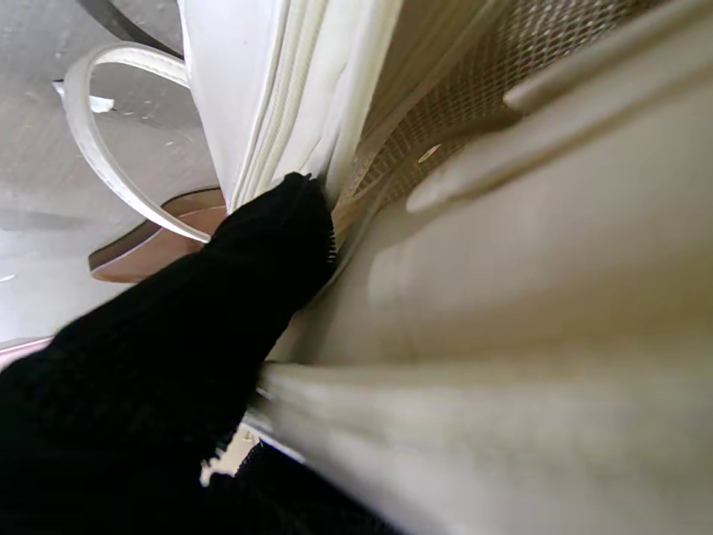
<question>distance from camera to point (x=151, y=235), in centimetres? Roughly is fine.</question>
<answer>I'd say 35 cm.</answer>
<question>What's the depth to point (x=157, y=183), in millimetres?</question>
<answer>The camera is 279 mm from point (x=157, y=183).</answer>
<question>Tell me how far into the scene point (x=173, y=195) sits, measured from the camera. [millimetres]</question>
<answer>Depth: 297 mm.</answer>
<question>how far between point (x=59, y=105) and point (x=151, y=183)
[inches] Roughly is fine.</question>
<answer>Around 3 in, point to point.</answer>
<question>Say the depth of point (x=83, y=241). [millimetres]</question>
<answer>Close to 360 mm.</answer>
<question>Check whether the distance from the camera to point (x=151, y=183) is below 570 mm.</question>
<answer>Yes.</answer>
